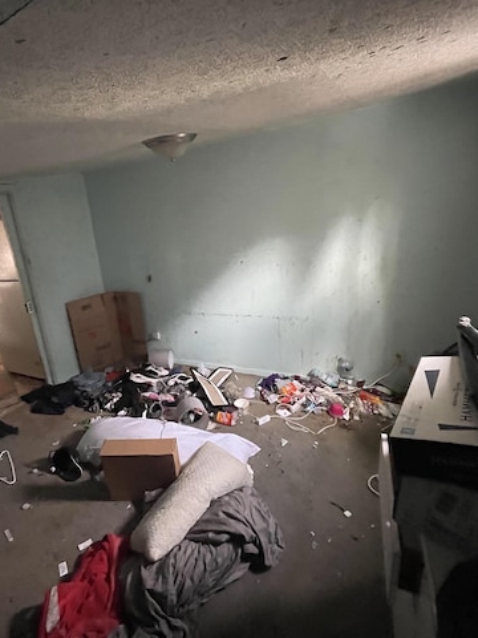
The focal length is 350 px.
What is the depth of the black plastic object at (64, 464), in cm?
244.7
